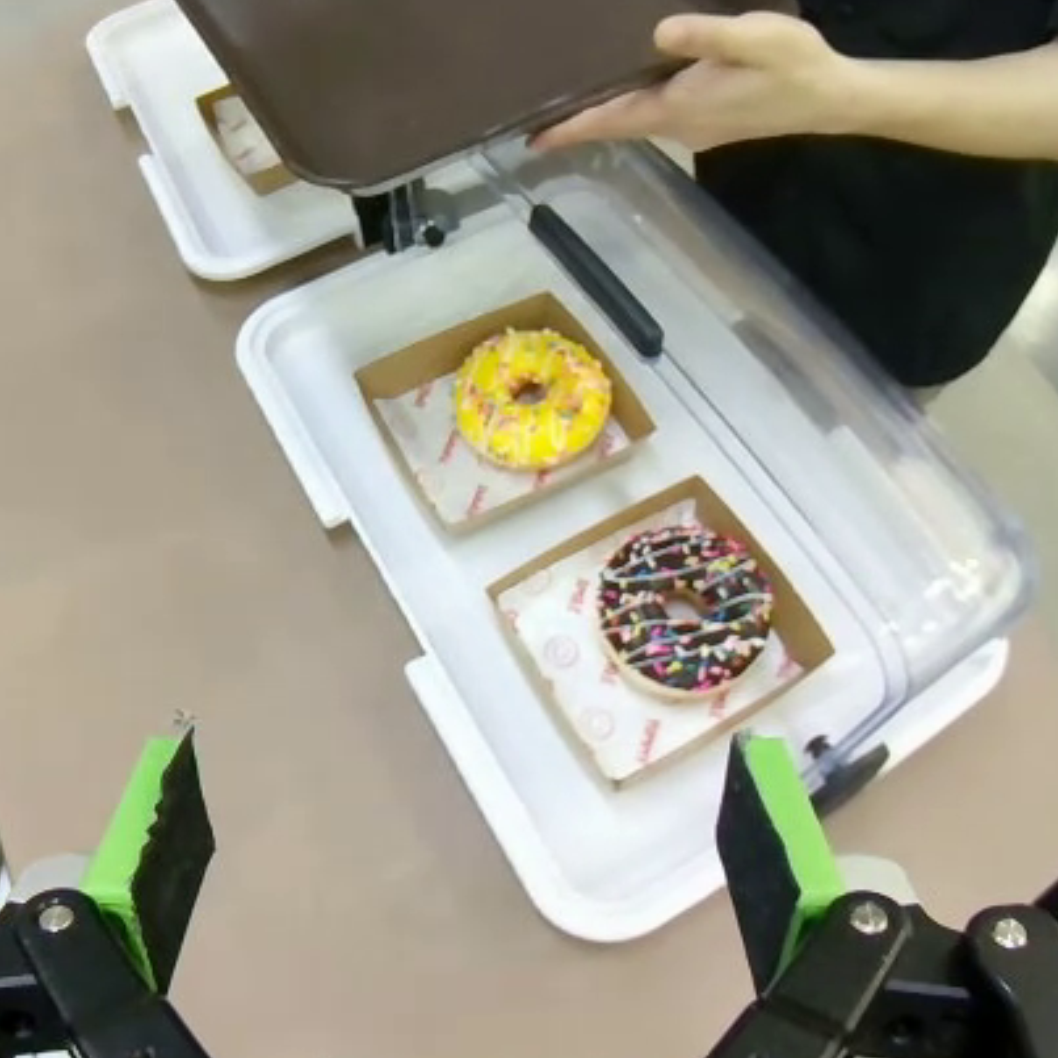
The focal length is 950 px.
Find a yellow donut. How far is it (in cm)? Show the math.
Pixel: (534, 395)
Edges: (455, 399), (610, 399)
Size in the image = 610 - 455 = 155 px
True size ≈ 9.4 cm
Distance = focal length * true size / size in the image = 950 * 9.4 / 155 = 57.6 cm
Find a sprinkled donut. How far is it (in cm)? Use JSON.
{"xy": [673, 657], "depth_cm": 46.3}
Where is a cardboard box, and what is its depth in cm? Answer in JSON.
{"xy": [405, 387], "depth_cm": 60.3}
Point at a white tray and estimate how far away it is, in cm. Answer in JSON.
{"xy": [156, 66], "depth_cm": 84.7}
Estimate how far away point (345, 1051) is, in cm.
41.6
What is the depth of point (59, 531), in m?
0.591
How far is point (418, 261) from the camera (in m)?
0.645
